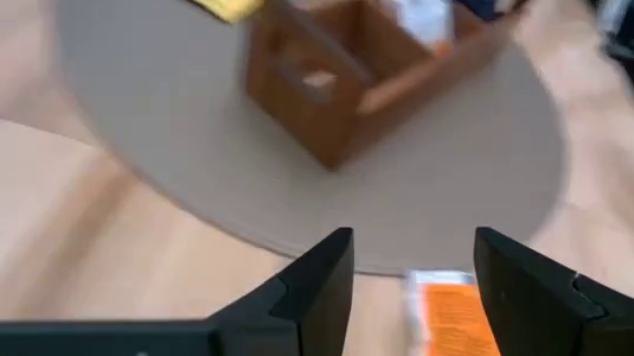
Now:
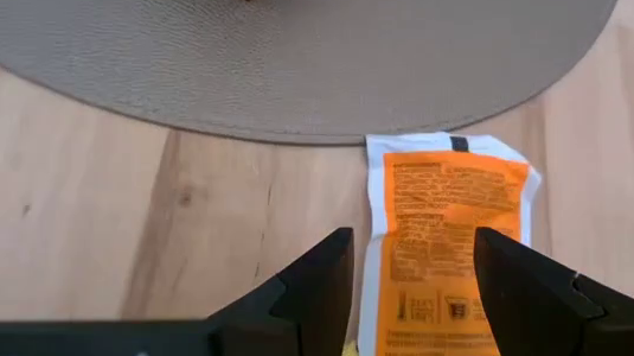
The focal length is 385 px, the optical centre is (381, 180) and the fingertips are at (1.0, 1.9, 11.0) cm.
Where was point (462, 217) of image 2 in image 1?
[479, 333]
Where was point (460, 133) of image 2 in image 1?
[471, 272]
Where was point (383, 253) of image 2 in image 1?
out of view
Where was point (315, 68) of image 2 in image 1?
[371, 220]
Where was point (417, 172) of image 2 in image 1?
[446, 298]
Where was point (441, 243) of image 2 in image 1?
[466, 351]
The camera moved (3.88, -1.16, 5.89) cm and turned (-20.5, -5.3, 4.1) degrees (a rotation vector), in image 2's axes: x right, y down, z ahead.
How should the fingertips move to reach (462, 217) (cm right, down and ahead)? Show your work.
In image 1: (479, 333)
Lens distortion: small
With the camera's turn undone = (479, 333) rotated by (20.5, 5.3, -4.1) degrees = (516, 182)
Parallax in x = 516 - 462 = 54 px
Pixels from centre = 516 - 381 = 135 px
Depth = (focal length · move right - pixels from centre · move ahead) / parallax = (385 · 3.88 - 135 · 5.89) / 54 = (1493.8 - 795.15) / 54 = 698.65 / 54 = 12.9 cm
Right of the camera = (x - centre x) · depth / focal length = (462 - 381) · 12.9 / 385 = 2.7 cm
Down from the camera = (y - centre y) · depth / focal length = (217 - 180) · 12.9 / 385 = 1.2 cm
From the fingertips = (right, down, depth) - fingertips = (2.7, 1.2, 12.9) - (1.0, 1.9, 11.0) = (1.7, -0.7, 1.9) cm
Between the fingers? no
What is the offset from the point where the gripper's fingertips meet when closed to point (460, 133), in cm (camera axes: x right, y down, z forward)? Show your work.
In image 1: (471, 272)
Lens distortion: small
With the camera's turn undone = (471, 272) rotated by (20.5, 5.3, -4.1) degrees = (509, 125)
Parallax in x = 509 - 460 = 49 px
Pixels from centre = 509 - 381 = 128 px
Depth = (focal length · move right - pixels from centre · move ahead) / parallax = (385 · 3.88 - 128 · 5.89) / 49 = (1493.8 - 753.92) / 49 = 739.88 / 49 = 15.1 cm
Right of the camera = (x - centre x) · depth / focal length = (460 - 381) · 15.1 / 385 = 3.1 cm
Down from the camera = (y - centre y) · depth / focal length = (133 - 180) · 15.1 / 385 = -1.8 cm
From the fingertips = (right, down, depth) - fingertips = (3.1, -1.8, 15.1) - (1.0, 1.9, 11.0) = (2.1, -3.7, 4.1) cm
Between the fingers? no
